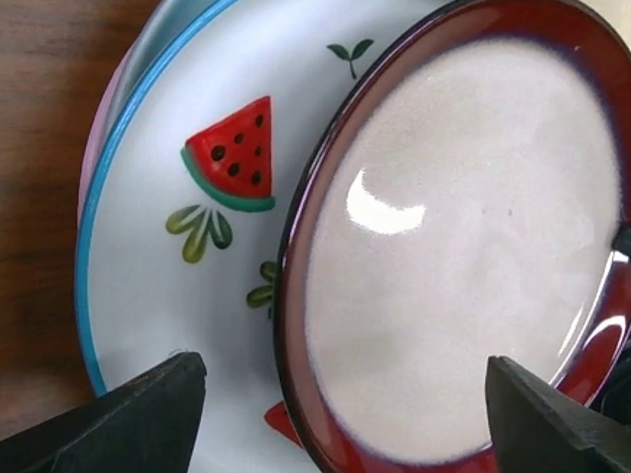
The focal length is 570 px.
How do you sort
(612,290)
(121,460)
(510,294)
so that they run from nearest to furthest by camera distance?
(121,460), (510,294), (612,290)

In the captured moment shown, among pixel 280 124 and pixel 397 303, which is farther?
pixel 397 303

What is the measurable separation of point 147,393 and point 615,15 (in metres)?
0.374

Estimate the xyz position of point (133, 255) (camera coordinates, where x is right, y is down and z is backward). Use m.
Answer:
(-0.049, 0.005, -0.160)

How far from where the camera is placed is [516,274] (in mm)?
242

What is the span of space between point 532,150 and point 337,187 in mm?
96

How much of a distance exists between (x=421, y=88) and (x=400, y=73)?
0.057 ft

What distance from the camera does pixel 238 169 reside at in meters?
0.177

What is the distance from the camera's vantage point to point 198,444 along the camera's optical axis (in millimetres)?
180

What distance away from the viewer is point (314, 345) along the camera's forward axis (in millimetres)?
192

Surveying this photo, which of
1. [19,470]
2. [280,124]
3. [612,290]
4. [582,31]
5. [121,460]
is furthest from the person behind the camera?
[612,290]

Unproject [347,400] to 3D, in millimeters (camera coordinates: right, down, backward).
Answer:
(12, 60, -203)

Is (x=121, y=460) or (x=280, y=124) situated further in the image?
(x=280, y=124)

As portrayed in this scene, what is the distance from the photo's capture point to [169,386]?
12.3 centimetres

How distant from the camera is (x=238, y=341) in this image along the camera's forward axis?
18.7 centimetres

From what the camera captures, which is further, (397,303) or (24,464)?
(397,303)

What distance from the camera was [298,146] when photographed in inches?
7.40

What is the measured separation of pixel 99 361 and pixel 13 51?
96 mm

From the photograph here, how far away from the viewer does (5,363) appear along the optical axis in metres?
0.186

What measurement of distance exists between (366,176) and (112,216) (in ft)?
0.264

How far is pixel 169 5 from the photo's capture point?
0.520ft

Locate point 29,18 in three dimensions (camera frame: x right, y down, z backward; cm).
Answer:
(-8.4, -6.5, -18.1)

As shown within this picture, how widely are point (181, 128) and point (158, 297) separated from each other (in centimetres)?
4.8
